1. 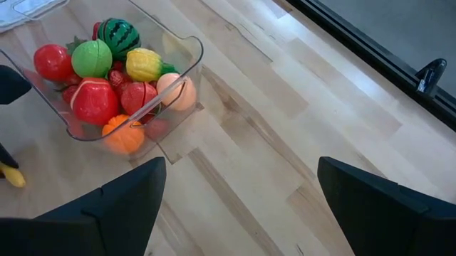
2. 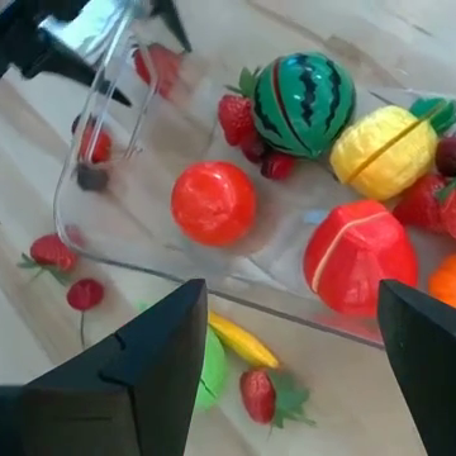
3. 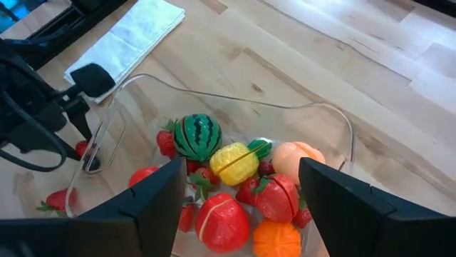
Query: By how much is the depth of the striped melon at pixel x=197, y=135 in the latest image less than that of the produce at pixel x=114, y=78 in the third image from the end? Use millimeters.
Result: 54 mm.
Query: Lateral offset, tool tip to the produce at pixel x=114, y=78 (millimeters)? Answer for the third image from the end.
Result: Left 172 mm.
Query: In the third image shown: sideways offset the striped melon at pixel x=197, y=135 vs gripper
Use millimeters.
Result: Left 46 mm.
